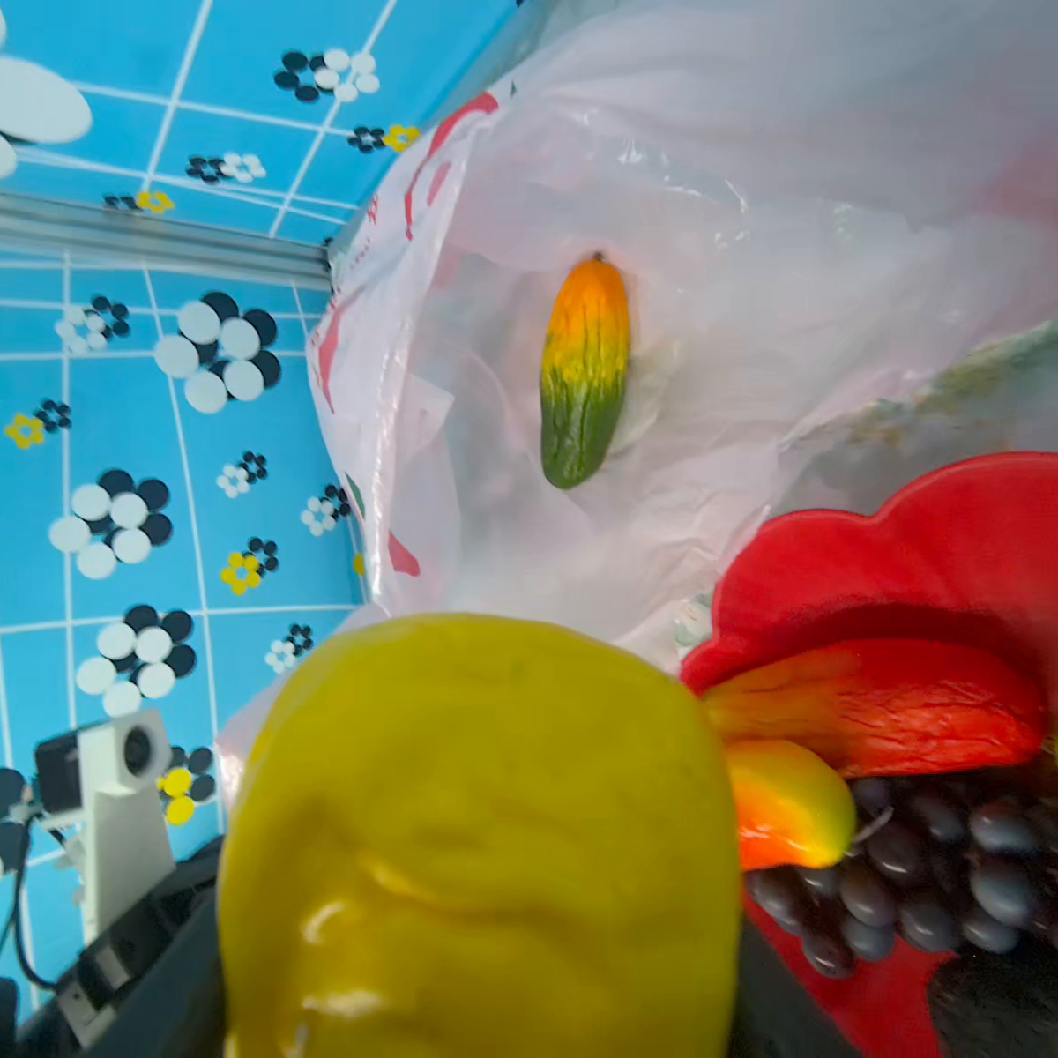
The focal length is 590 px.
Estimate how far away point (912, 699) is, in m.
0.218
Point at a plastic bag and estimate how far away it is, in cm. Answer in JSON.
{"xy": [854, 262], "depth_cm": 26.3}
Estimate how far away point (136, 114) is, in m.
0.524
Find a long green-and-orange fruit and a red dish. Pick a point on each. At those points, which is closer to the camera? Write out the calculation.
Long green-and-orange fruit: at (584, 361), depth ≈ 33.7 cm
Red dish: at (1037, 556), depth ≈ 20.1 cm
Comparison: 20.1 < 33.7
Closer to the camera: red dish
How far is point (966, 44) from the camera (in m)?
0.227
